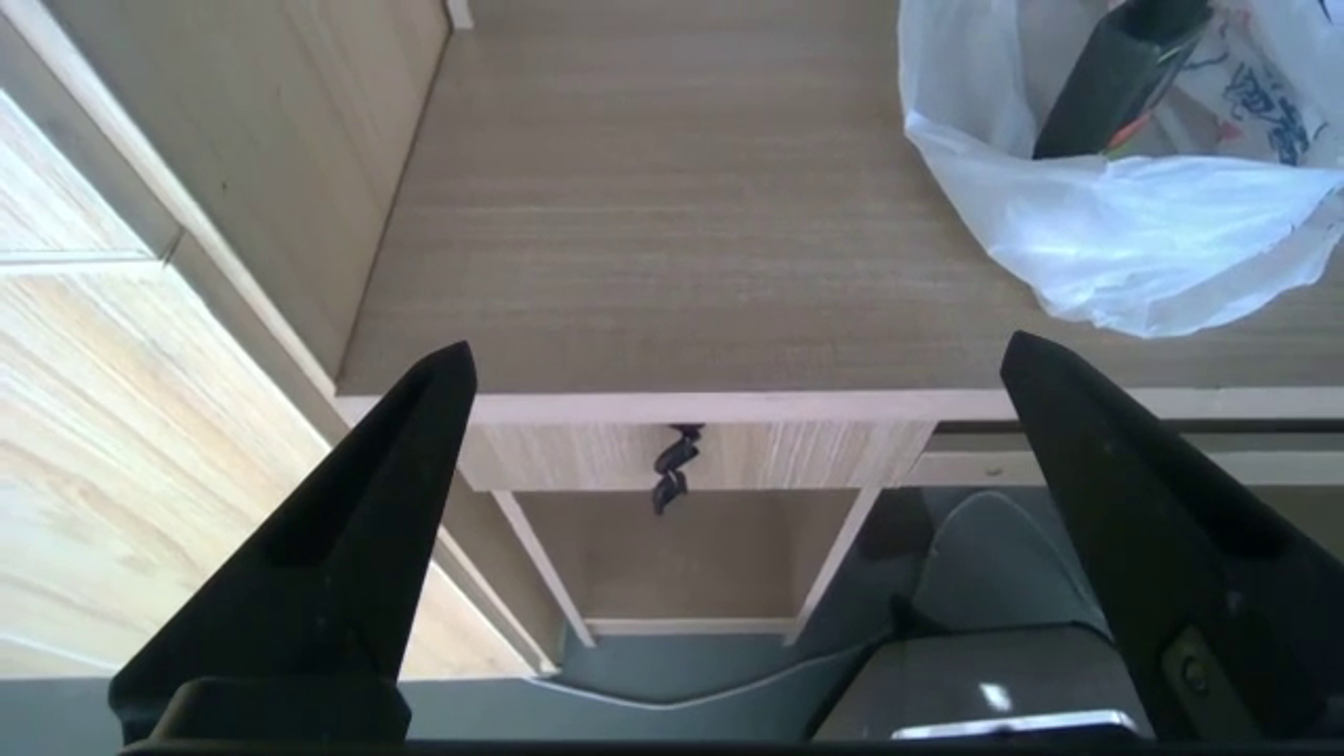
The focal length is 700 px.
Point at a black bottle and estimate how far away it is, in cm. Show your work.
Pixel: (1126, 76)
Edges: (1078, 56), (1158, 99)
Size in the image = sqrt((1158 - 1078)^2 + (99 - 56)^2) = 91 px
True size: about 4.5 cm
Depth = focal length * true size / size in the image = 700 * 4.5 / 91 = 34.6 cm
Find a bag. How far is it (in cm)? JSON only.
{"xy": [1137, 240], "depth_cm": 29.6}
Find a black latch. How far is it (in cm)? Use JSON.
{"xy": [673, 467], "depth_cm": 35.6}
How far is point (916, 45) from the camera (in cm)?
38.6
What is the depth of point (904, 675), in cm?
85.5
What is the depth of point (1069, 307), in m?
0.323
